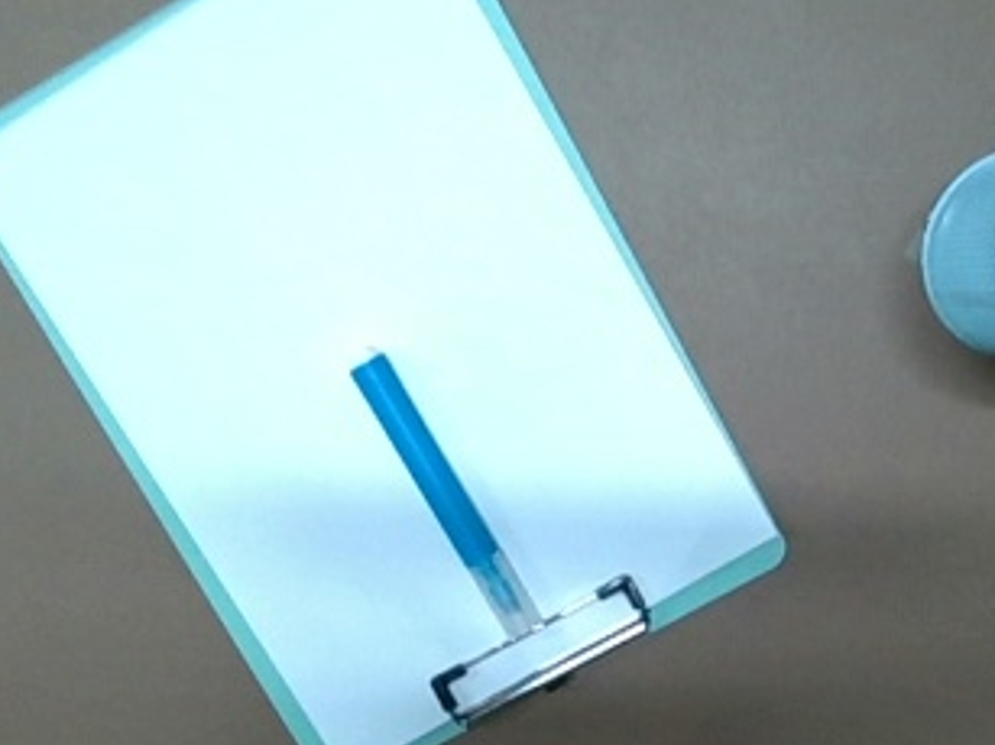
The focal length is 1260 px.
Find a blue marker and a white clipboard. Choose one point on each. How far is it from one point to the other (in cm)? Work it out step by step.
Blue marker: pixel (380, 383), depth ≈ 49.9 cm
White clipboard: pixel (316, 170), depth ≈ 49.4 cm
Difference in the image plane ≈ 8.8 cm
Depth difference = 49.9 - 49.4 = 0.5 cm
Total distance = √(difference in the image plane² + depth difference²) = √(8.8² + 0.5²) = 8.8 cm
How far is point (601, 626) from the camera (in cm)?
52.1
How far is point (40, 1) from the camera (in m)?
0.486
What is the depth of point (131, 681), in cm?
53.6
